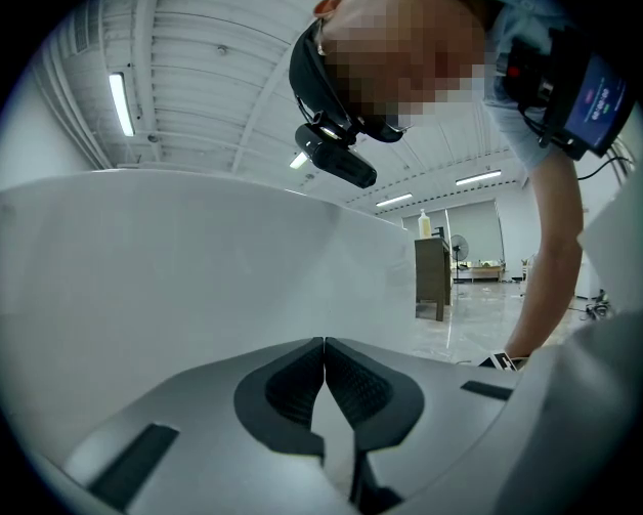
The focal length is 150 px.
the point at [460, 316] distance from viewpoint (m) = 1.15
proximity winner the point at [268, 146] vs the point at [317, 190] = point at [268, 146]
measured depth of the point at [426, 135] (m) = 2.07
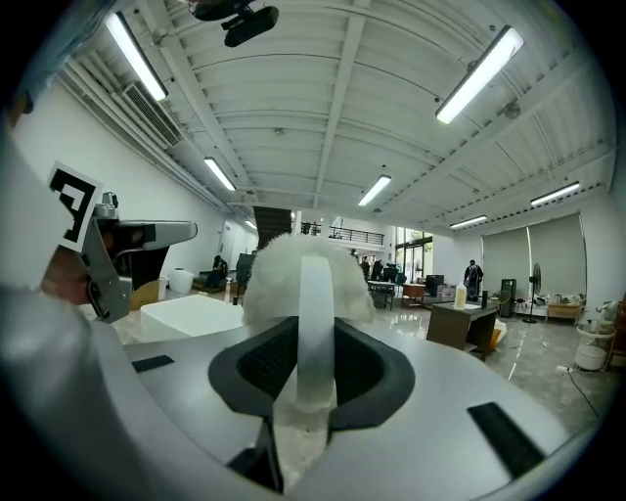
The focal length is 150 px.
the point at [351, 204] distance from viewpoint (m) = 4.07
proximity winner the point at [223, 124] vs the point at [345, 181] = point at [223, 124]
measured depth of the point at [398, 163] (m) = 2.16
